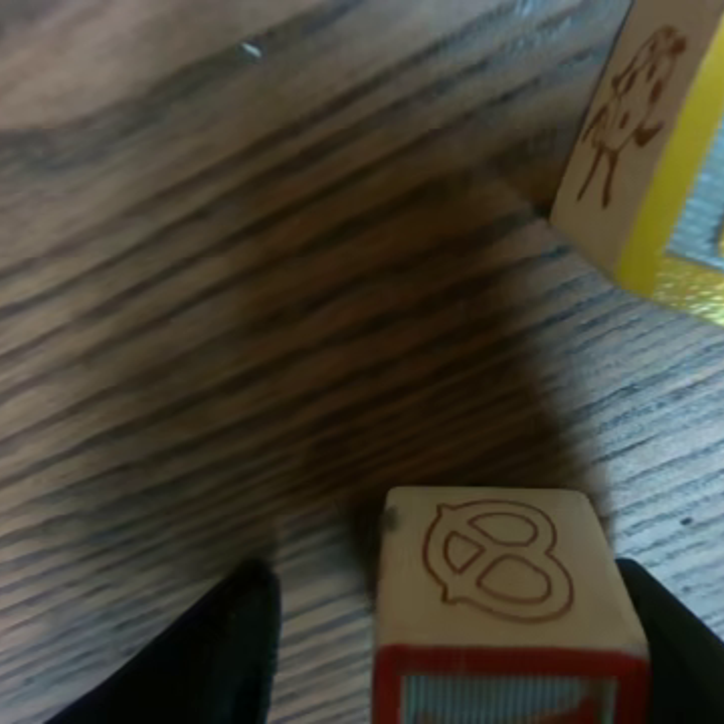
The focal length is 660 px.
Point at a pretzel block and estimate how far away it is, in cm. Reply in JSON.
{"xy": [511, 644], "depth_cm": 6.9}
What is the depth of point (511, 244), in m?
0.08
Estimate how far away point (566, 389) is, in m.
0.09
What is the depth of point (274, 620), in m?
0.10
